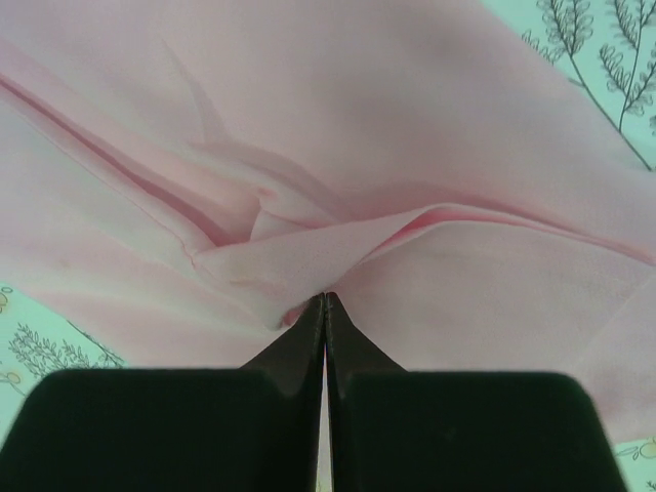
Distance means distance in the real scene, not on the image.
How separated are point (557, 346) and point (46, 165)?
0.243 metres

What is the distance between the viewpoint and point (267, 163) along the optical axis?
16.8 cm

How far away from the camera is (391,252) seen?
170 millimetres

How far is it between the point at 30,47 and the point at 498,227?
20.4 cm

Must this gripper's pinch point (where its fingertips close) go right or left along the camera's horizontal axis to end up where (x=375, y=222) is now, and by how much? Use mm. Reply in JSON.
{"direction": "right", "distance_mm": 20}

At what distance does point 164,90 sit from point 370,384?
166mm

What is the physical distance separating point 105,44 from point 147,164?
0.049 m

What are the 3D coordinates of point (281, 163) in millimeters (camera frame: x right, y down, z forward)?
(-20, -36, 167)

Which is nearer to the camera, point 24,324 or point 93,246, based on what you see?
point 93,246

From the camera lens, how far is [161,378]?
0.034 meters

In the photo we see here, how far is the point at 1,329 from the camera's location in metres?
0.231

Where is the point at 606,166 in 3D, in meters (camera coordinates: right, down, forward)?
(0.104, -0.031, 0.148)

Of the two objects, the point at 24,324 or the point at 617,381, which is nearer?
the point at 617,381

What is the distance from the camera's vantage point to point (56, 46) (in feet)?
0.534

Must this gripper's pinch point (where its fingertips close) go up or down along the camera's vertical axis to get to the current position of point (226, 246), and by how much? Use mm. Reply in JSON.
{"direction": "up", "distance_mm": 21}

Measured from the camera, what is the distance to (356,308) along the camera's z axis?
18.2cm

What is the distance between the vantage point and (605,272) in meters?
0.158

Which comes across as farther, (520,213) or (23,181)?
(23,181)

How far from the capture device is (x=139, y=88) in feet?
0.536

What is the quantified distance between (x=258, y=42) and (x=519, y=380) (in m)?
0.154

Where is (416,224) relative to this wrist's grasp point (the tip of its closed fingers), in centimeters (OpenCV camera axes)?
(3.7, -2.9, 1.1)

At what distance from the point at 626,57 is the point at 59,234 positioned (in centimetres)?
24.7

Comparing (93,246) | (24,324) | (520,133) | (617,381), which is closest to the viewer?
(520,133)

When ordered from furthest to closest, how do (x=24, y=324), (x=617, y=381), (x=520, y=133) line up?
(x=24, y=324), (x=617, y=381), (x=520, y=133)

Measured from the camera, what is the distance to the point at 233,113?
16.2cm

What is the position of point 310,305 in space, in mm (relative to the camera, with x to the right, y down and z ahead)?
(-6, 18, 128)

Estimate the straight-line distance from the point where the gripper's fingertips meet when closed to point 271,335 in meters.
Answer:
0.057
